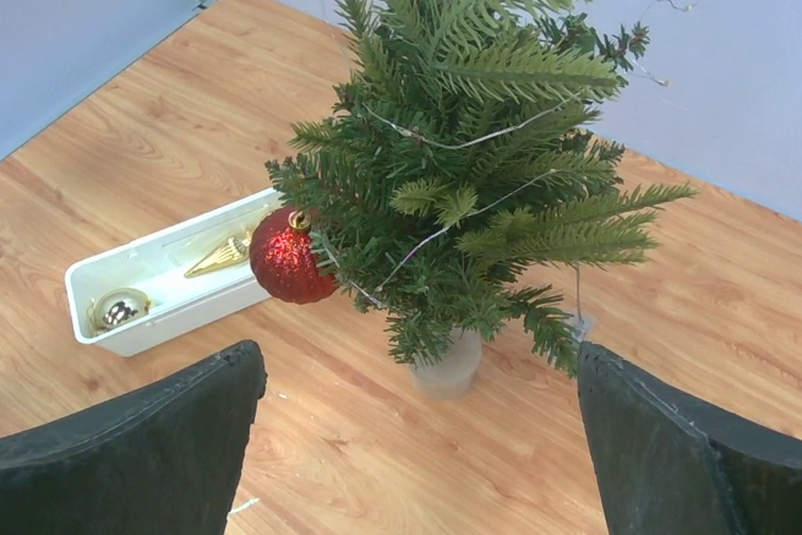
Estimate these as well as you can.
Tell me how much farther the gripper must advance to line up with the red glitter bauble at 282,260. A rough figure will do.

About 11 centimeters.

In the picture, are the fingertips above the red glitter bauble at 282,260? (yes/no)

No.

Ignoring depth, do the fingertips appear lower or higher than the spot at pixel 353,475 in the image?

Higher.

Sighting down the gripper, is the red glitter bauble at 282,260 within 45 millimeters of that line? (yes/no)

No.

